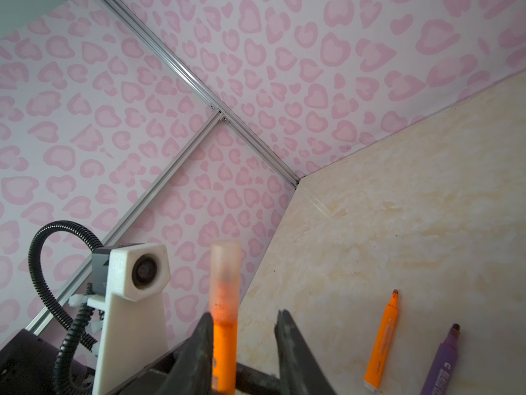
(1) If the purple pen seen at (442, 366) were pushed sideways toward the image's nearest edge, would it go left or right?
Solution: right
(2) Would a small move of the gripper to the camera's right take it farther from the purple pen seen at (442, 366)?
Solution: no
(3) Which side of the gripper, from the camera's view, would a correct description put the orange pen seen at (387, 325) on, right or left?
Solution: right
